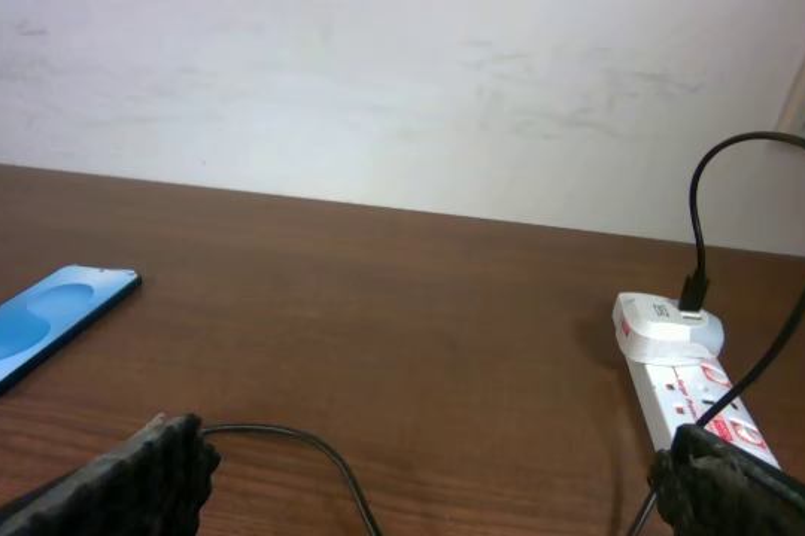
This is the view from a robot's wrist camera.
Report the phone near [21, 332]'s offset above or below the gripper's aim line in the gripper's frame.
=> Down: 4.7 in.
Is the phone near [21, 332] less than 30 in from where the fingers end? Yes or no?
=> Yes.
